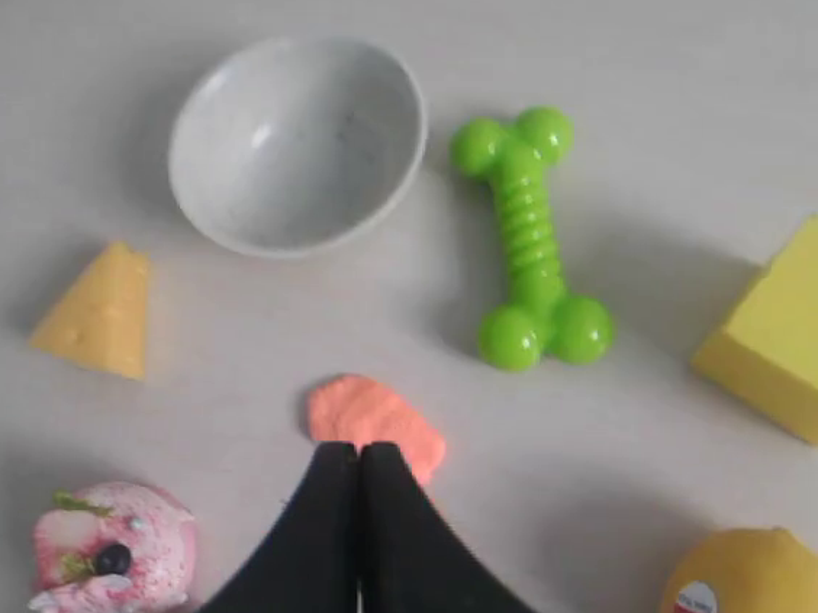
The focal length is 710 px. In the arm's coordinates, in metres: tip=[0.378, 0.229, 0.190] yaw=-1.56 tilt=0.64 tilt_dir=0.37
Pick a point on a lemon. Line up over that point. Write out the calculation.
Lemon: pixel (738, 607)
Going straight down, the gripper lands at: (464, 480)
Offset right in the picture: about 0.094 m
Offset up in the picture: about -0.038 m
Picture right, in the arm's axes = (cos(yaw), sin(yaw)) = (cos(-1.56), sin(-1.56)) = (0.011, -1.000)
Picture up, in the arm's axes = (-sin(yaw), cos(yaw)) = (1.000, 0.011)
Move = offset right * picture right + offset up * picture up = 0.094 * (0.011, -1.000) + (-0.038) * (1.000, 0.011) = (-0.037, -0.094) m
Goal = tip + move = (0.378, 0.229) + (-0.037, -0.094) = (0.341, 0.135) m
Length of the move = sqrt((-0.037)^2 + (-0.094)^2) = 0.101 m
Lined up before the move (within 0.02 m)? 0.101 >= 0.02, so no
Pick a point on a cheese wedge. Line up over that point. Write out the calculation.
Cheese wedge: pixel (94, 328)
Going straight down, the gripper lands at: (464, 480)
Offset right in the picture: about -0.175 m
Offset up in the picture: about 0.070 m
Picture right, in the arm's axes = (cos(yaw), sin(yaw)) = (cos(-1.56), sin(-1.56)) = (0.011, -1.000)
Picture up, in the arm's axes = (-sin(yaw), cos(yaw)) = (1.000, 0.011)
Move = offset right * picture right + offset up * picture up = -0.175 * (0.011, -1.000) + 0.070 * (1.000, 0.011) = (0.068, 0.176) m
Goal = tip + move = (0.378, 0.229) + (0.068, 0.176) = (0.446, 0.405) m
Length of the move = sqrt(0.068^2 + 0.176^2) = 0.189 m
Lined up before the move (within 0.02 m)? 0.189 >= 0.02, so no
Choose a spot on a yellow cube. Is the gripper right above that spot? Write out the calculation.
Yellow cube: pixel (762, 354)
Going straight down, the gripper lands at: (464, 480)
Offset right in the picture: about 0.112 m
Offset up in the picture: about 0.048 m
Picture right, in the arm's axes = (cos(yaw), sin(yaw)) = (cos(-1.56), sin(-1.56)) = (0.011, -1.000)
Picture up, in the arm's axes = (-sin(yaw), cos(yaw)) = (1.000, 0.011)
Move = offset right * picture right + offset up * picture up = 0.112 * (0.011, -1.000) + 0.048 * (1.000, 0.011) = (0.049, -0.111) m
Goal = tip + move = (0.378, 0.229) + (0.049, -0.111) = (0.427, 0.118) m
Length of the move = sqrt(0.049^2 + (-0.111)^2) = 0.121 m
Lined up (within 0.02 m)? 0.121 >= 0.02, so no
